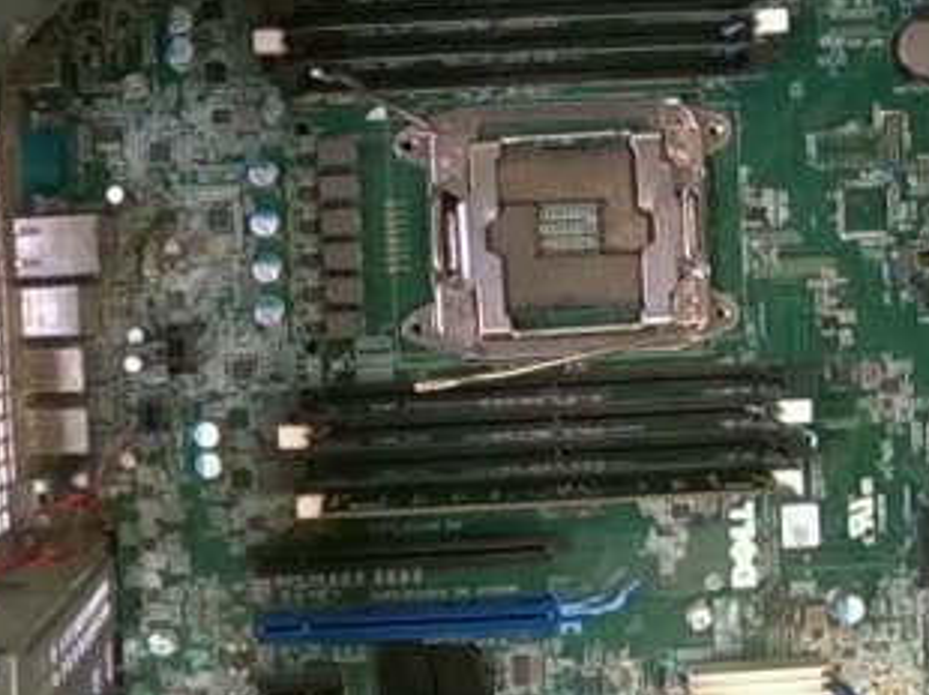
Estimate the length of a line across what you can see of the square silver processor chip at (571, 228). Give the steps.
Physical size ≈ 8.1 cm
Opposite edges: (432, 234), (705, 224)
Apparent size = √((705 − 432)² + (234 − 224)²) = 273 px
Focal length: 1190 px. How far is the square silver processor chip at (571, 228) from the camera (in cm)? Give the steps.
Depth = focal length × physical size ÷ apparent size = 1190 × 8.1 ÷ 273 = 35.3 cm
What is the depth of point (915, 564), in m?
0.361
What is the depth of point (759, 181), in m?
0.357
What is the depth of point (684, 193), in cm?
35.3
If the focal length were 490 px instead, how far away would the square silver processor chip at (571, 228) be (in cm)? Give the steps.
Depth = focal length × physical size ÷ apparent size = 490 × 8.1 ÷ 273 = 14.5 cm
